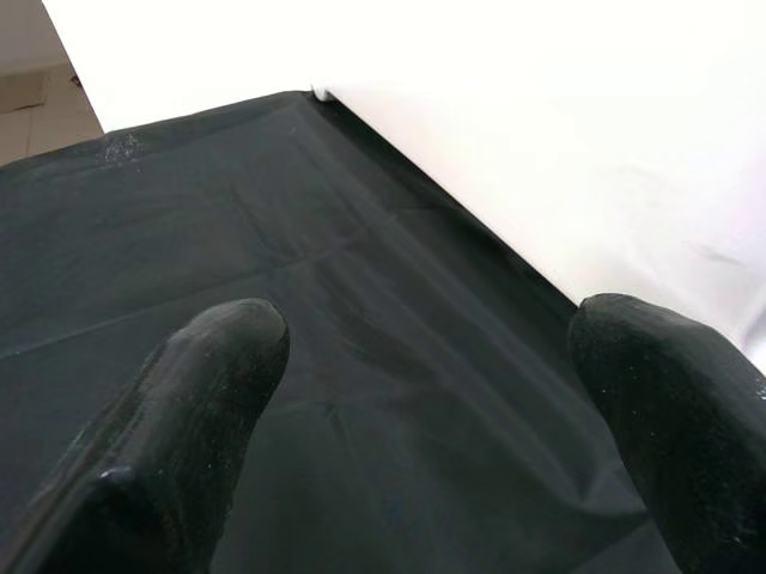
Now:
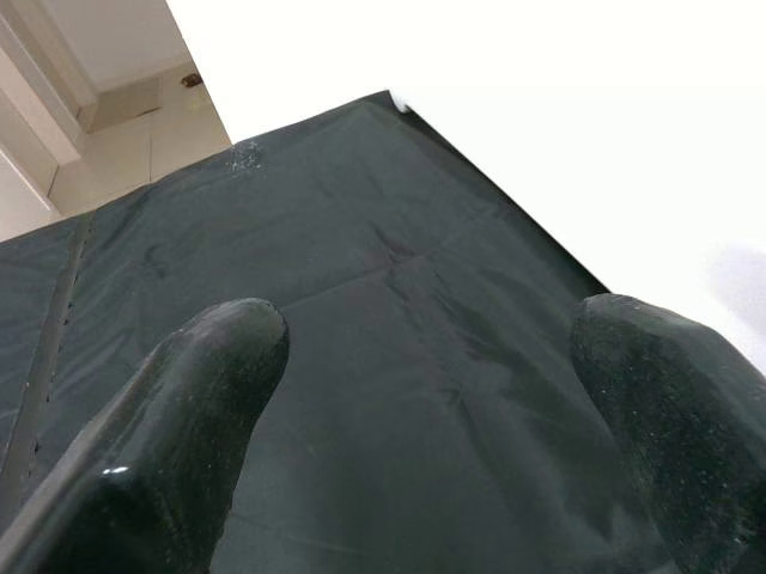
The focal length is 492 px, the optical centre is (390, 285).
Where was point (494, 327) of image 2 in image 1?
[381, 337]
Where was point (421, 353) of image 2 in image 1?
[298, 364]
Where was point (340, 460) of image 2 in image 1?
hidden
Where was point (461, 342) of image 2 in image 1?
[344, 353]
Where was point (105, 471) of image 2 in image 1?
on the gripper
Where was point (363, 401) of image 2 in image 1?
hidden
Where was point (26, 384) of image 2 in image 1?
out of view
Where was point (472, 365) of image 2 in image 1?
[354, 378]
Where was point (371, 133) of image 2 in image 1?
[265, 133]
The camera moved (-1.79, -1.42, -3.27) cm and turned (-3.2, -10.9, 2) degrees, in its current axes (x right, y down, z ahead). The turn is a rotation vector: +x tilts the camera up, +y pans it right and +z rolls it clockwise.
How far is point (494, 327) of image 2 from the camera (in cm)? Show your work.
Match in image 1: (381, 337)
Lens distortion: small
Without the rotation = (381, 337) rotated by (3.2, 10.9, -2) degrees = (477, 308)
Disparity in y = 308 − 327 = -19 px
Pixels from centre = 308 − 285 = 23 px
Depth = (focal length × move down − pixels from centre × move ahead) / disparity = (492 × (-1.42) − 23 × (-3.27)) / (-19) = (-698.64 − (-75.21)) / (-19) = -623.43 / (-19) = 32.8 cm
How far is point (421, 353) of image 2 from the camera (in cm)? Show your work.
Match in image 1: (298, 364)
Lens distortion: small
Without the rotation = (298, 364) rotated by (3.2, 10.9, -2) degrees = (395, 336)
Disparity in x = 395 − 421 = -26 px
Pixels from centre = 395 − 390 = 5 px
Depth = (focal length × move right − pixels from centre × move ahead) / disparity = (492 × (-1.79) − 5 × (-3.27)) / (-26) = (-880.68 − (-16.35)) / (-26) = -864.33 / (-26) = 33.2 cm
